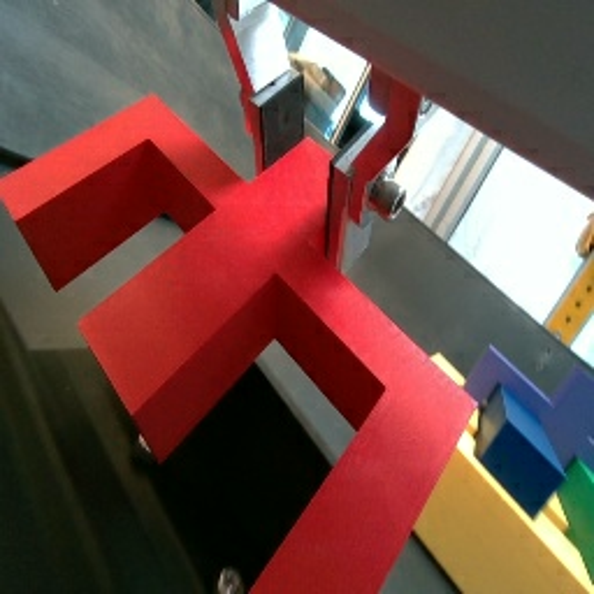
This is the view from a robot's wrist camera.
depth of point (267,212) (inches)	5
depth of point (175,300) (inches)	4
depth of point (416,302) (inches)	21
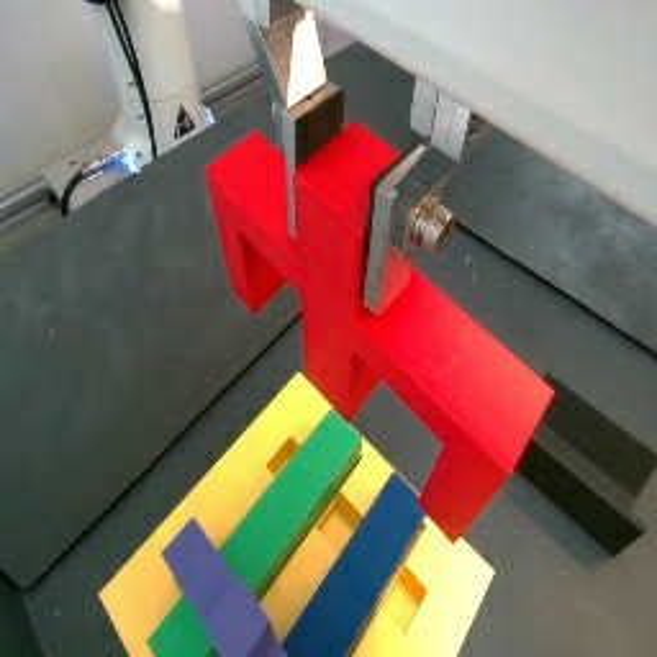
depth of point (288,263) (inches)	7
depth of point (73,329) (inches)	15
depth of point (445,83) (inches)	3
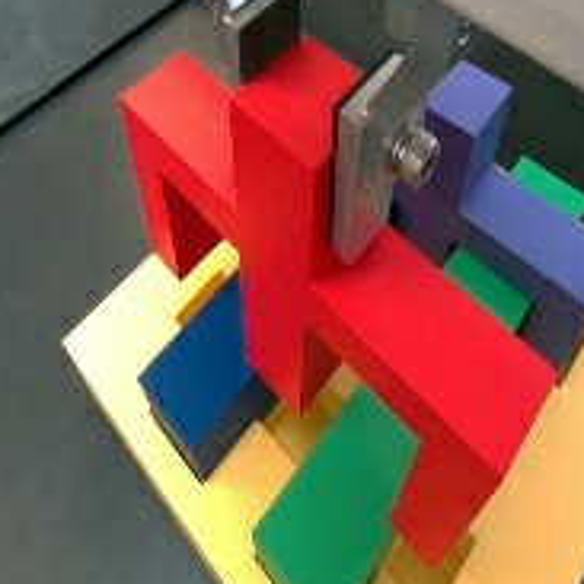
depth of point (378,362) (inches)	6
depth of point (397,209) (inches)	10
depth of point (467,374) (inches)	5
